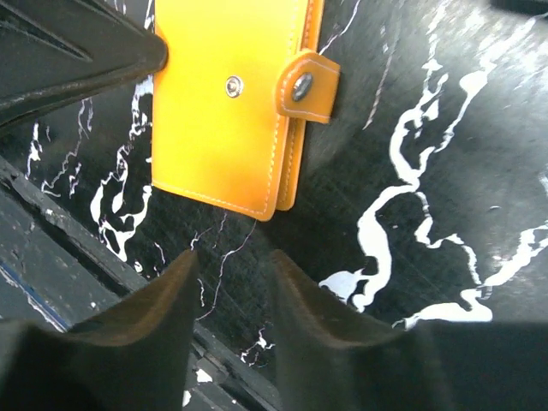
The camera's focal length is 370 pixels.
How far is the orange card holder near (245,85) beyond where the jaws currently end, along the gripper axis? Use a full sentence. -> The approach-axis offset between the TCP and the orange card holder is 5.0 centimetres.
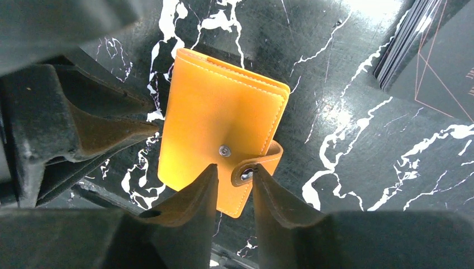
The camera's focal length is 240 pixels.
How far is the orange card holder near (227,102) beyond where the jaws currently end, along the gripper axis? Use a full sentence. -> The approach-axis offset between the TCP and the orange card holder is 2.9 centimetres.
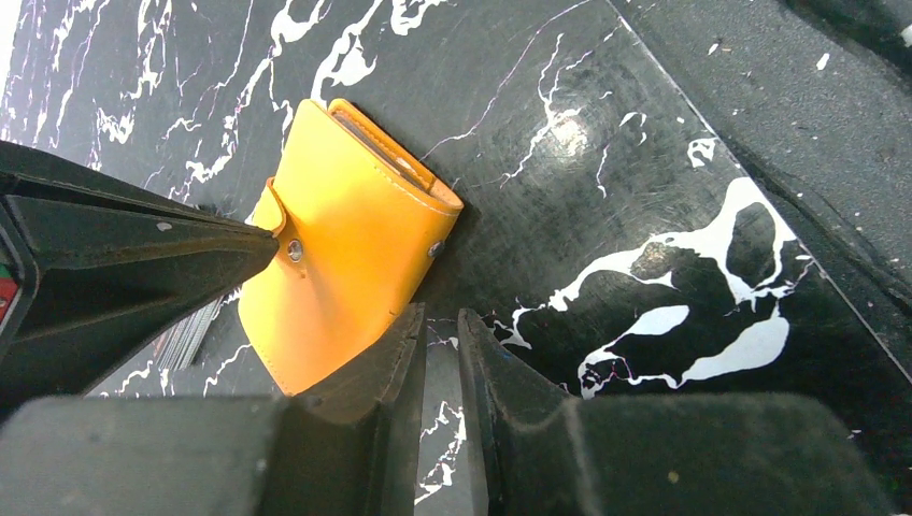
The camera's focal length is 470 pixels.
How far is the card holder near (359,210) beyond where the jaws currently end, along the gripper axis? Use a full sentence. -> The approach-axis offset between the TCP and the card holder is 3.0 centimetres.
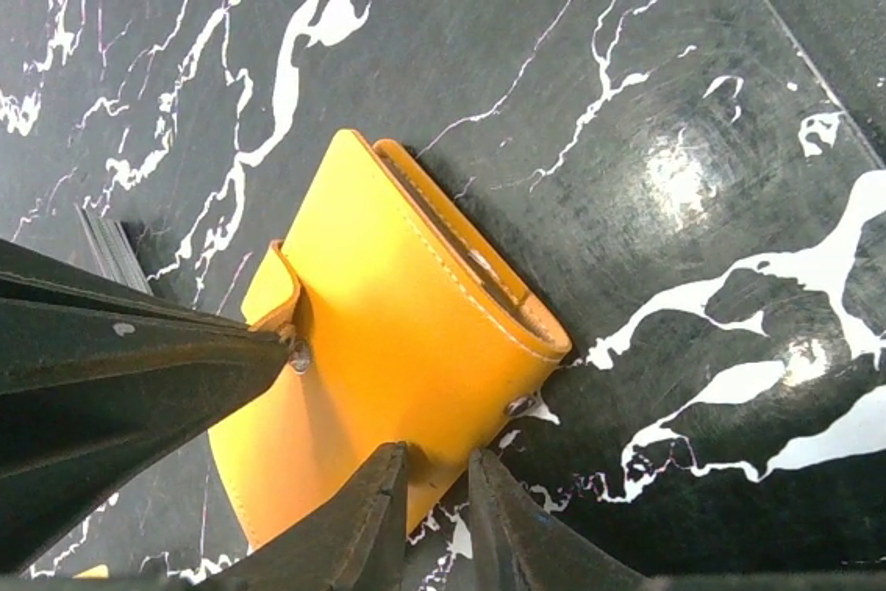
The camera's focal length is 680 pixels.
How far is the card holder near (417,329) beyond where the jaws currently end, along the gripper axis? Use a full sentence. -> The approach-axis offset between the TCP and the card holder is 1.8 centimetres.
